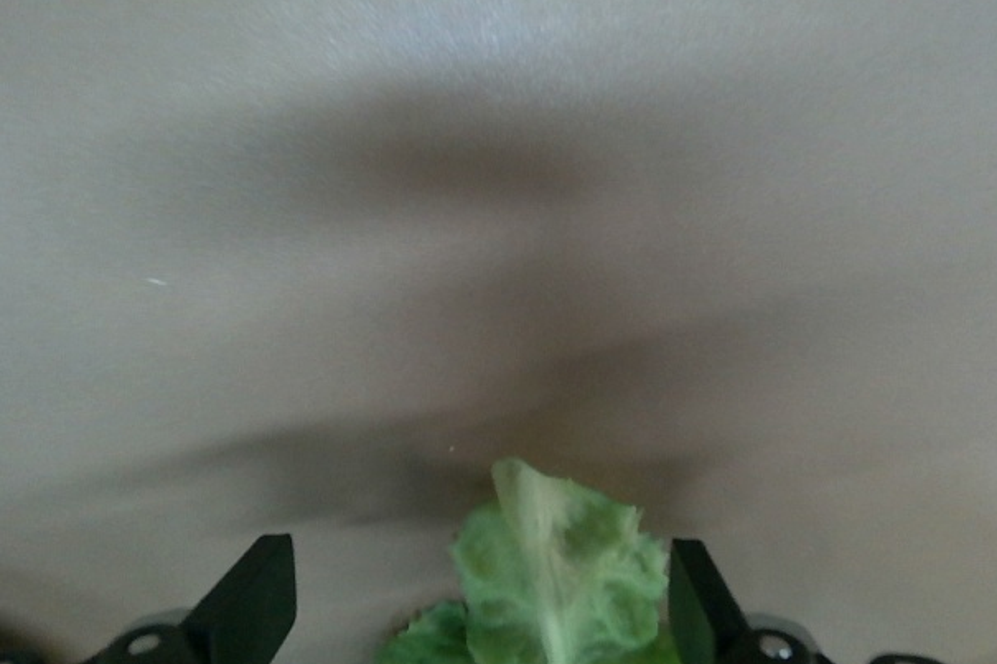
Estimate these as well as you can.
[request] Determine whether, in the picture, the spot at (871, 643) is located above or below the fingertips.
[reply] below
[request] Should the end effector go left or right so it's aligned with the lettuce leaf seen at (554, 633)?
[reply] right
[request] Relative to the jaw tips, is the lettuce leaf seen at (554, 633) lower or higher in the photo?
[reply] lower
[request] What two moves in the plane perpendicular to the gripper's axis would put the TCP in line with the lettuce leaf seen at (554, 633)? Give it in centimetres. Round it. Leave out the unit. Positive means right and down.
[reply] (2, 3)
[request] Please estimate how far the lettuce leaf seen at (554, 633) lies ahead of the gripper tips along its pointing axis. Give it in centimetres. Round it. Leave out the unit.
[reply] 1
